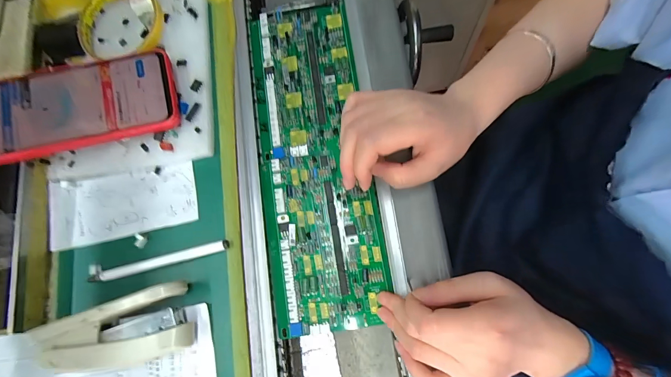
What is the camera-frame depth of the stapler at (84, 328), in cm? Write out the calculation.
Edge pixels: (33, 344), (188, 290)
True span parallel to the image plane ≈ 12.6 cm
Span in the image = sqrt((188 - 33)^2 + (344 - 290)^2) = 164 px
Focal length ≈ 340 px
Distance = focal length * true span / span in the image = 340 * 12.6 / 164 = 26.1 cm
